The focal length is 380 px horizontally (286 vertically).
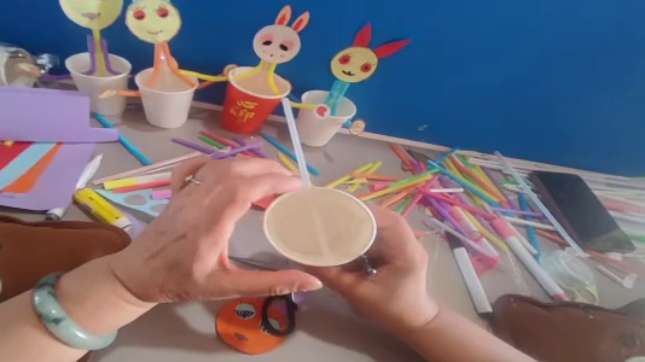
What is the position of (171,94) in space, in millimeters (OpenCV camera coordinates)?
(-176, -133, 431)

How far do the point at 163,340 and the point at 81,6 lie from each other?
40.5 centimetres

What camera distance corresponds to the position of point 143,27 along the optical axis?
37.7cm

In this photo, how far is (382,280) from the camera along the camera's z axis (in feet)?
0.931

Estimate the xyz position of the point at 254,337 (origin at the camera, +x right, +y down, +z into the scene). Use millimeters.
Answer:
(-57, 172, 302)

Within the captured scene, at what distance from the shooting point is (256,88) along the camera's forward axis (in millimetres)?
452

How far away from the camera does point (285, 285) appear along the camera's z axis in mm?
218

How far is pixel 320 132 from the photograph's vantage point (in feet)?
1.685

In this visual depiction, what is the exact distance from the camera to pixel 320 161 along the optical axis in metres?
0.509

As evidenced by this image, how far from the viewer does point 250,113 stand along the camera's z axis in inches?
18.36

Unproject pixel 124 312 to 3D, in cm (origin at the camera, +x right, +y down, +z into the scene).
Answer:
(-12.1, 10.8, 21.3)

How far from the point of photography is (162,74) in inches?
16.44

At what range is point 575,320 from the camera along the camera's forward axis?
1.258ft
